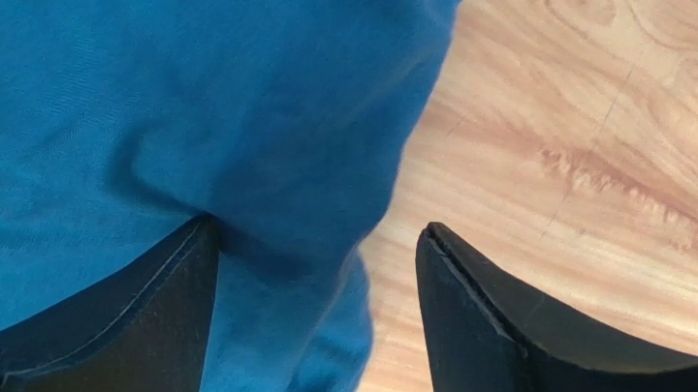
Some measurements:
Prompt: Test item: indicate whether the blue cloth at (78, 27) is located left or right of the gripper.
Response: Left, as far as I can tell.

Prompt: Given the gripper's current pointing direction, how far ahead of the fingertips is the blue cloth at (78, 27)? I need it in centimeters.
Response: Roughly 3 centimeters ahead of the tips.

